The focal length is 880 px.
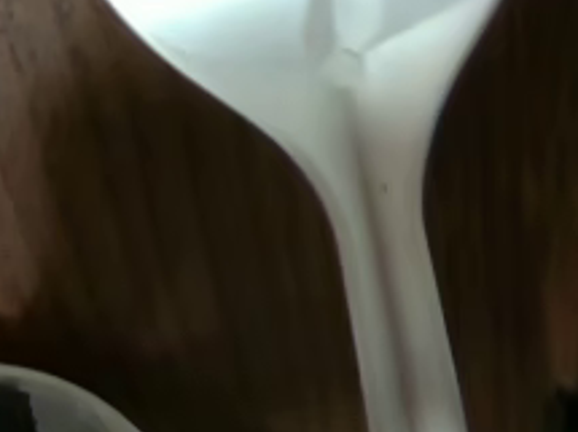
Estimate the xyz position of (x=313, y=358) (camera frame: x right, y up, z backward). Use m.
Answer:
(0.003, -0.016, -0.101)

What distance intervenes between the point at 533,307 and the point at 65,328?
5.2 cm

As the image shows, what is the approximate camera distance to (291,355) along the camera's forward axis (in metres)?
0.100

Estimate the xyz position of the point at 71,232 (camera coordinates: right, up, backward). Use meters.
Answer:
(-0.022, -0.001, -0.088)

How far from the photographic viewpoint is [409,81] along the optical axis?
3.00 inches

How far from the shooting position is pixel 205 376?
3.97 inches

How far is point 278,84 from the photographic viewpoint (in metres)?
0.074

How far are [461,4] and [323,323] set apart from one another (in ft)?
0.134

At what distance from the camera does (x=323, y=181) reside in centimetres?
8.2

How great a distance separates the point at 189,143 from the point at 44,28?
0.057 feet

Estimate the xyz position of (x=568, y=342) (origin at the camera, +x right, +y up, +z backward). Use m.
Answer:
(0.032, -0.014, -0.104)

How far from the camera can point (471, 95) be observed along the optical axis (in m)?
0.084

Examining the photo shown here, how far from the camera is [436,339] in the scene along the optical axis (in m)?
0.097

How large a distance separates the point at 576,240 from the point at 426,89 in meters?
0.029

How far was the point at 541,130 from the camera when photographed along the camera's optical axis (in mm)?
87

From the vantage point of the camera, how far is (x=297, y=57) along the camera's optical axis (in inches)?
2.84
